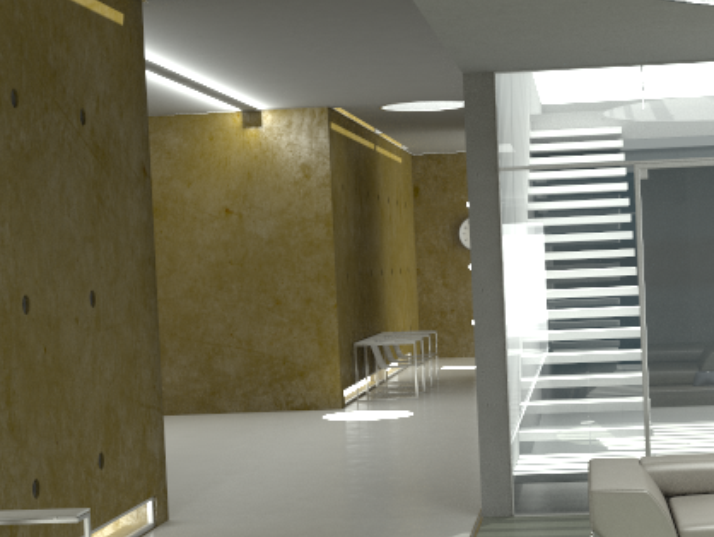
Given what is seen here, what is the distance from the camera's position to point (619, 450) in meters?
9.07

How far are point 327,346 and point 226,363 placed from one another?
1.14m

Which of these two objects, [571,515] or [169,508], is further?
[169,508]

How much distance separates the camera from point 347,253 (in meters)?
17.5

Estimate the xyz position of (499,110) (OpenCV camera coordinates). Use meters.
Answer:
(0.86, -0.96, 9.16)

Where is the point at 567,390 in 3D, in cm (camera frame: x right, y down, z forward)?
(128, 74, 911)

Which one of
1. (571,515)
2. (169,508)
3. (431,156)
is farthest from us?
(431,156)

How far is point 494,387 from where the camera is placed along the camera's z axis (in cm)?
918

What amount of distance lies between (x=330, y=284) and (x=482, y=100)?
298 inches

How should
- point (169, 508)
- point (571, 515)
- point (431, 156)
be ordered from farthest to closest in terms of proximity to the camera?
point (431, 156)
point (169, 508)
point (571, 515)

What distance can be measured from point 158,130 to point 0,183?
31.7 feet

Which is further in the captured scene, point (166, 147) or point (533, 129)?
point (166, 147)

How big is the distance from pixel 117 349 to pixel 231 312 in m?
7.86

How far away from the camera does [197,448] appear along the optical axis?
534 inches

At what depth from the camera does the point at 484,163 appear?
9179 millimetres

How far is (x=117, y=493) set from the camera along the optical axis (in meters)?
8.74

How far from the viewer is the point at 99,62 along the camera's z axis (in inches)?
347

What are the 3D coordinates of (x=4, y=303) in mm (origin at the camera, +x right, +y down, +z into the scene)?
(-1647, 167, 7227)

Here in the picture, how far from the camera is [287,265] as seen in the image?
54.6 ft

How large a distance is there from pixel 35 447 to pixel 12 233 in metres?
1.05

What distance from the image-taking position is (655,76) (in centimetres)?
902

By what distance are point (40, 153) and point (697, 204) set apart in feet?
12.5

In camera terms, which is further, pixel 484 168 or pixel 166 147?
pixel 166 147
